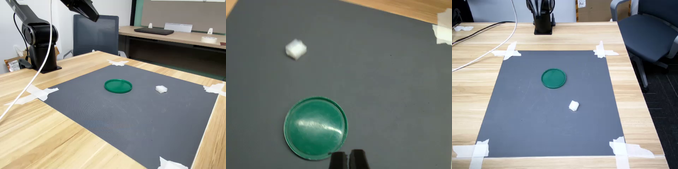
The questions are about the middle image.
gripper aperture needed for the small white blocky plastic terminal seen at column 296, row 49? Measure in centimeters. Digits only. 3.3
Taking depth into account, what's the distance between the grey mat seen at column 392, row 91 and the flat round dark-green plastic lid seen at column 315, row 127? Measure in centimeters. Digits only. 13.5
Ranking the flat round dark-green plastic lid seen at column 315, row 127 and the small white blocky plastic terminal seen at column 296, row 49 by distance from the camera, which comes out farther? small white blocky plastic terminal
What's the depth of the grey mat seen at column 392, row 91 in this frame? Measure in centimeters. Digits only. 34.6
